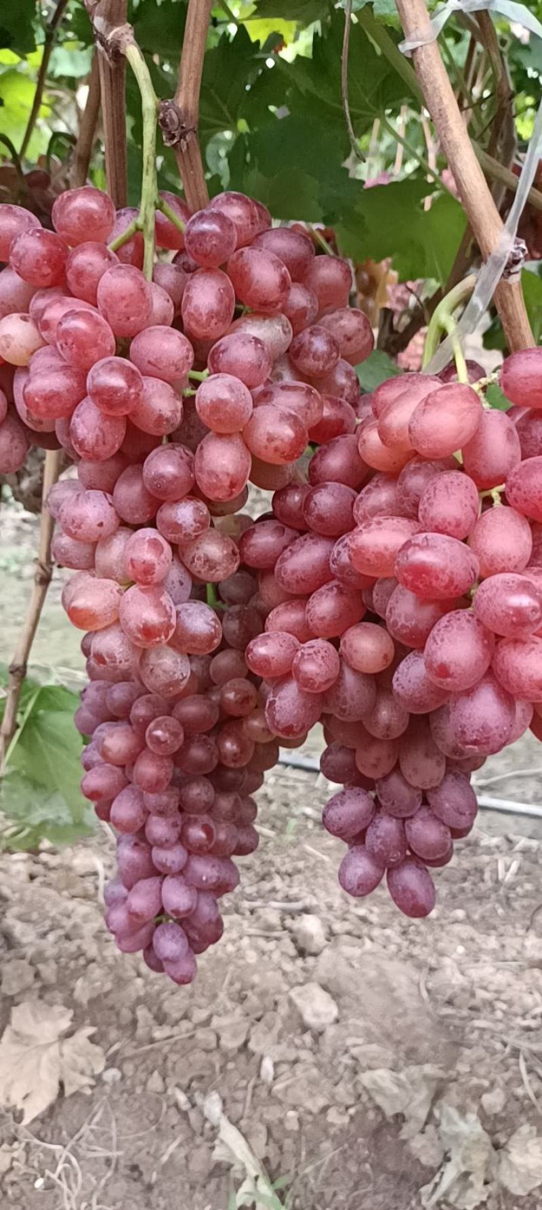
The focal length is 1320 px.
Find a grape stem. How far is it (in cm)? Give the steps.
Pixel: (148, 152)
Endpoints: (133, 39), (150, 278)
Size in the image = √((150 - 133)² + (278 - 39)²) = 240 px
Physical size ≈ 8.4 cm
Depth = focal length × physical size / size in the image = 1320 × 8.4 / 240 = 46.2 cm
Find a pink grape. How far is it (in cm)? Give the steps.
Pixel: (457, 651)
Endpoints: (449, 690), (467, 613)
Size in the image = √((467 - 449)² + (690 - 613)²) = 79 px
Physical size ≈ 2.5 cm
Depth = focal length × physical size / size in the image = 1320 × 2.5 / 79 = 41.8 cm
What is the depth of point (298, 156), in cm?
67.9
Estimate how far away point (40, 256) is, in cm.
46.8
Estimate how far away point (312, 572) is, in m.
0.477
